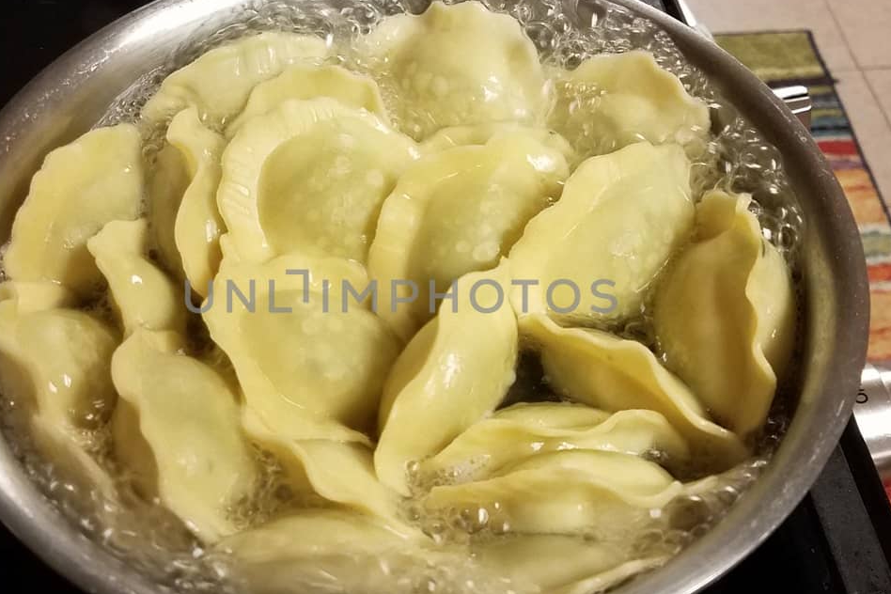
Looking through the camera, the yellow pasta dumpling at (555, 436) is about 13.7 in away.
